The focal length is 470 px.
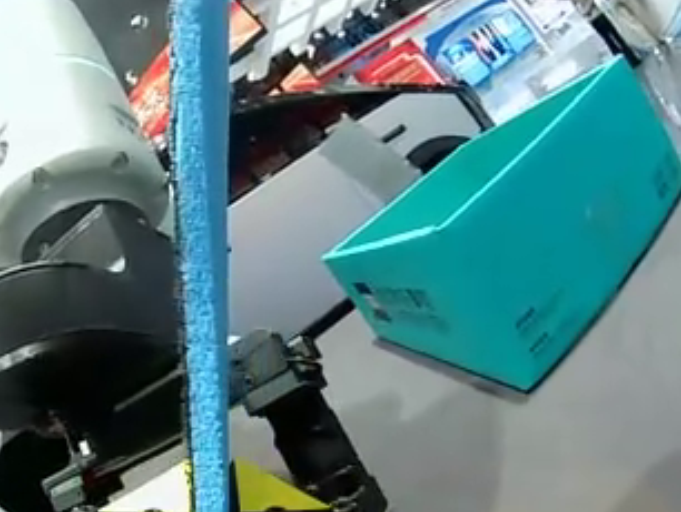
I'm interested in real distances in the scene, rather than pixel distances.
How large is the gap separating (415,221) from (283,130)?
217.0 cm

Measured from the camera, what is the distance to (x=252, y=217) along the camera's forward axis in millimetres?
2524

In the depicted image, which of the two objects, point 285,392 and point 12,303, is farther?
point 285,392

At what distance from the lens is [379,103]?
9.143 feet

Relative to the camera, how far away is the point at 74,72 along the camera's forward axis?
0.189 meters

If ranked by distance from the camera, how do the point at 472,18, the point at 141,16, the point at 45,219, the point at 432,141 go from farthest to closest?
the point at 472,18, the point at 141,16, the point at 432,141, the point at 45,219

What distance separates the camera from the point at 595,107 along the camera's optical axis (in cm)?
35.0

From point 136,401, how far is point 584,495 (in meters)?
0.223

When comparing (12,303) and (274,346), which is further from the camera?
(274,346)

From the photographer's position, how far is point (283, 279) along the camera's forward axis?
2.576 m

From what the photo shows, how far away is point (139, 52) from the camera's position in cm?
619.2

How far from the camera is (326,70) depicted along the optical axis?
7.245 m

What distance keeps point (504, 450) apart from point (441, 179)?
48.5cm

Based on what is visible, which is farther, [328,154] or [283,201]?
[283,201]

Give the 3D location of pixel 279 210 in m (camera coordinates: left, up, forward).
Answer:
(0.331, 0.251, 2.567)

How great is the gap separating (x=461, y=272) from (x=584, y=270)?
0.371 feet

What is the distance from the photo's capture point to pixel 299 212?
2.600 m

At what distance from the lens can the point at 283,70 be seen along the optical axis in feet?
23.514

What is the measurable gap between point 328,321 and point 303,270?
0.323 metres

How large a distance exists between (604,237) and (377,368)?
0.321 m

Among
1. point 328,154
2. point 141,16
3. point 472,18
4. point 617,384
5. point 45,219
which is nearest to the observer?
point 45,219

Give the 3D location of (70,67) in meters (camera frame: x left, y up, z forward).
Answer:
(0.124, 0.096, 0.189)

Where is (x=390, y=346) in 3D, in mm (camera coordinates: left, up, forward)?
(-68, -115, 612)
